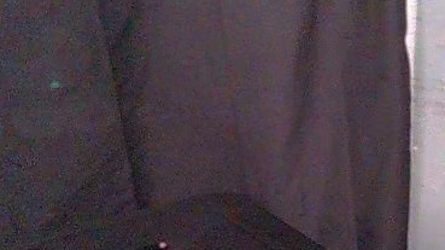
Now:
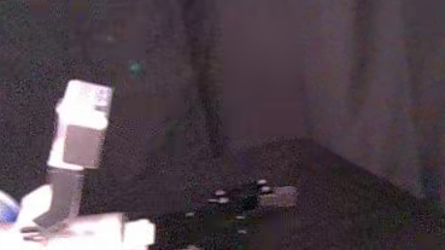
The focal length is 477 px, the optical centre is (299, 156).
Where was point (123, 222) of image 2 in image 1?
out of view
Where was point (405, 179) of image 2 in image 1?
[342, 240]
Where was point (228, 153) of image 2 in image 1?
[153, 205]
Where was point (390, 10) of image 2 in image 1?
[330, 66]
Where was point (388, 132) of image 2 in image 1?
[326, 190]
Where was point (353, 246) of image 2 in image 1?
out of view
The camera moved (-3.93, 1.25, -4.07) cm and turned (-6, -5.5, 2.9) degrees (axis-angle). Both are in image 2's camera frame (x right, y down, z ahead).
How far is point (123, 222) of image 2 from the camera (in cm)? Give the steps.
Match in image 1: out of view, so can't triangulate
Depth ≈ 39.5 cm
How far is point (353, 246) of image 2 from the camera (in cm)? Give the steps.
Match in image 1: out of view, so can't triangulate
Depth ≈ 56.7 cm
